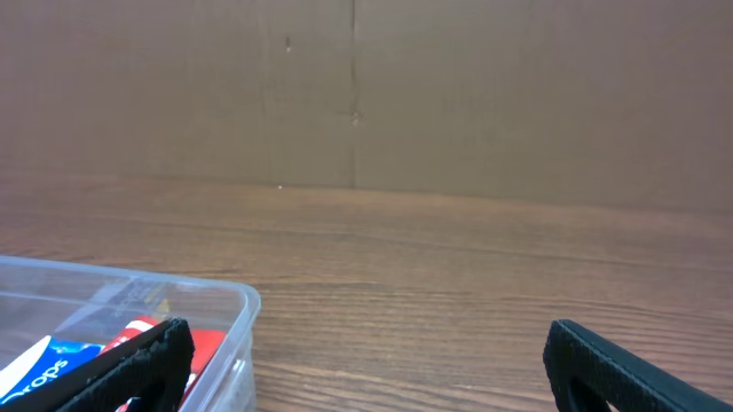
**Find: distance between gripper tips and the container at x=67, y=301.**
About 30.3 cm.

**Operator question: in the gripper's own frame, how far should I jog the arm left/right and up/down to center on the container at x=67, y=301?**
Left 23.2 cm and down 11.7 cm.

